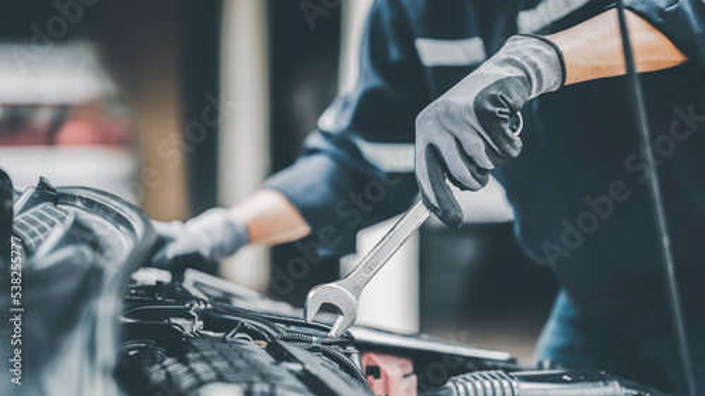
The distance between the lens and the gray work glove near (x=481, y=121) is 100.4 cm.
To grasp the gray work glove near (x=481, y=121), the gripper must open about 9.0 cm.
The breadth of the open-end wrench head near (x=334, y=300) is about 5.2 cm.
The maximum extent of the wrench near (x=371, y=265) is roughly 28.8 cm.
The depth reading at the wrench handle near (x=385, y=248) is 103.8 cm.
